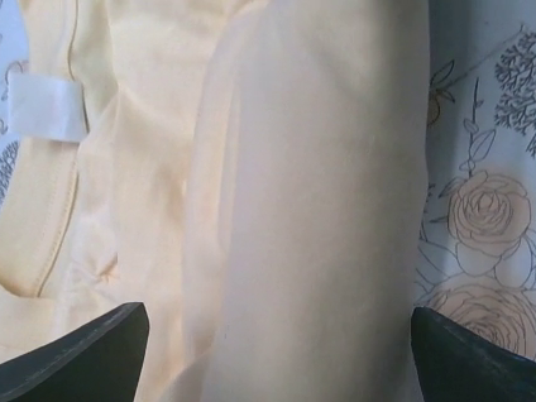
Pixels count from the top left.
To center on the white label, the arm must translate left.
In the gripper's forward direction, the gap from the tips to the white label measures 103 mm.
